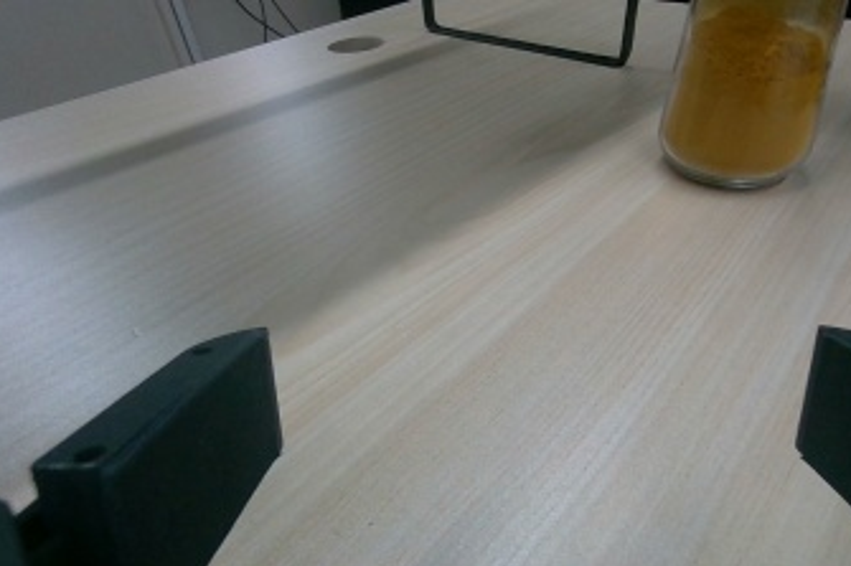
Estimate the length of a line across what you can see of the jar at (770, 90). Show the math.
Physical span: about 6.8 cm
Edges: (677, 67), (822, 104)
Span in pixels = sqrt((822 - 677)^2 + (104 - 67)^2) = 150 px
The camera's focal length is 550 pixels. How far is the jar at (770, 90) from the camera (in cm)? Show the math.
Distance = focal length * physical span / span in pixels = 550 * 6.8 / 150 = 24.9 cm
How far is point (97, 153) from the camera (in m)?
0.355
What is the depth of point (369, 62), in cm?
47.2
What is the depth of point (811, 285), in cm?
22.3
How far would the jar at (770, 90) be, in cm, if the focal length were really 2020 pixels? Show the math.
Distance = focal length * physical span / span in pixels = 2020 * 6.8 / 150 = 91.6 cm
